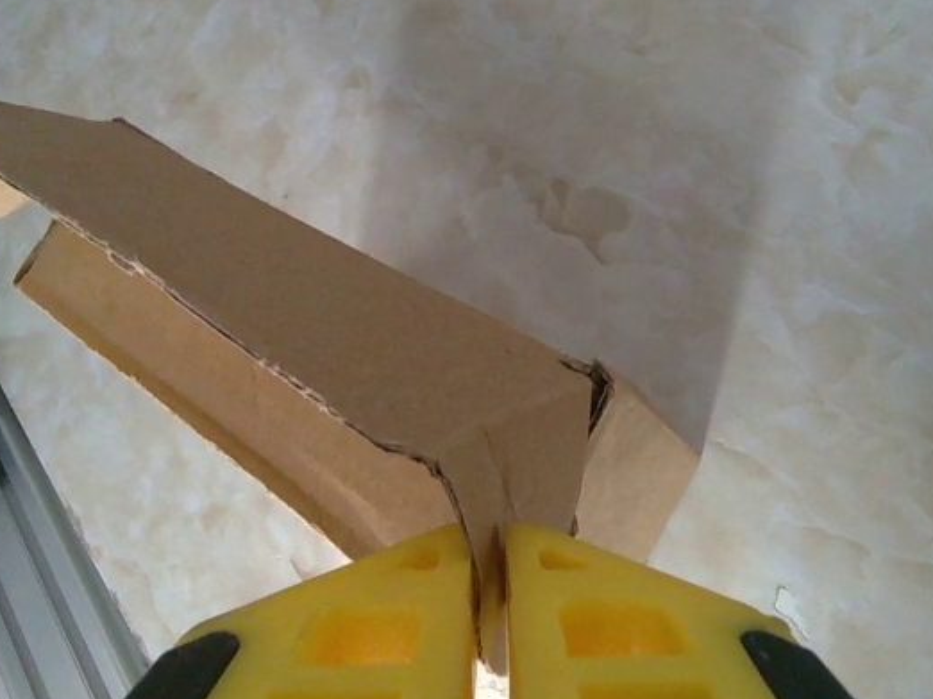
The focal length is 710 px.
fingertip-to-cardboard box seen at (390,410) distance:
25 millimetres
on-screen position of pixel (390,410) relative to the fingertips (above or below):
above
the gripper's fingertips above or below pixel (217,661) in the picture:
above
